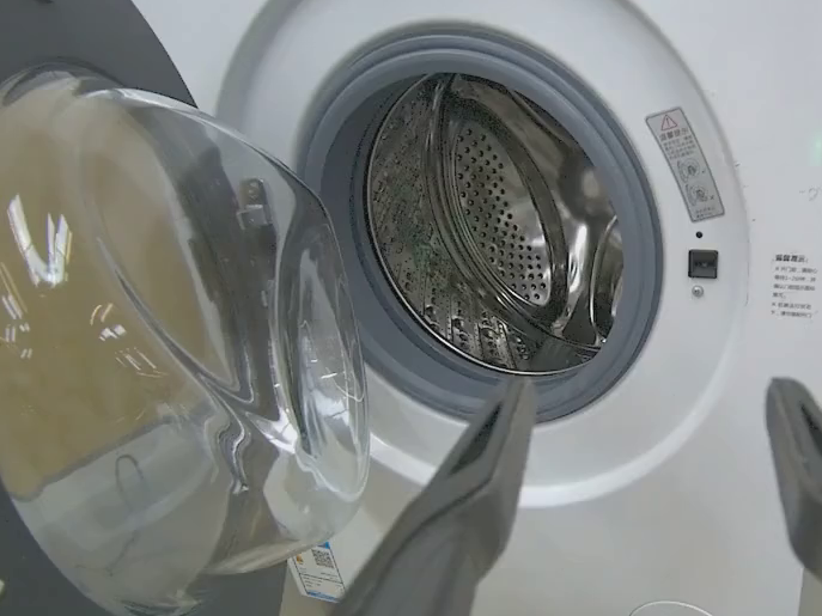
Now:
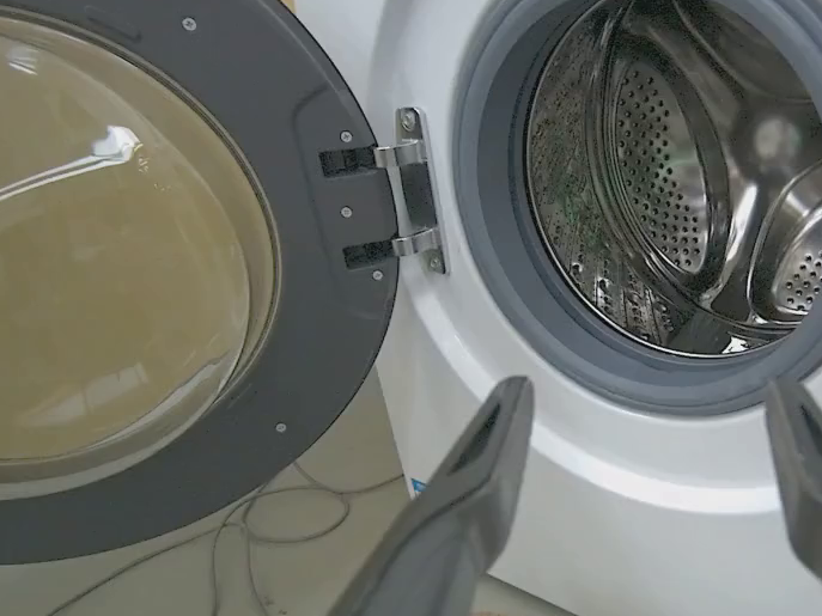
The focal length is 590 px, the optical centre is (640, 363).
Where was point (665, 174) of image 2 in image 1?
[506, 219]
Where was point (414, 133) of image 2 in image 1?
[258, 198]
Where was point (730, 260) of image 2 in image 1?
[573, 291]
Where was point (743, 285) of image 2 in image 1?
[587, 312]
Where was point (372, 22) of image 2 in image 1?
[210, 103]
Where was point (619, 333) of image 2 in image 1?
[470, 361]
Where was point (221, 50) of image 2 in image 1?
hidden
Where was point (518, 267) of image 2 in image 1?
[369, 310]
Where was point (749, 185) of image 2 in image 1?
[580, 225]
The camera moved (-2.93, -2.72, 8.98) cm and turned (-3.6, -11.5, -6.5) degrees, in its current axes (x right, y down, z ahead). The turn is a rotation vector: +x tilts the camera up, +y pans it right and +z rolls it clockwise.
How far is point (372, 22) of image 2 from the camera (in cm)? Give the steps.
Same point in image 1: (210, 103)
Lens distortion: too large to triangulate
Estimated depth ≈ 43.1 cm
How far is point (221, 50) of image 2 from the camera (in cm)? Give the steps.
Same point in image 1: hidden, so can't triangulate
Estimated depth ≈ 36.8 cm
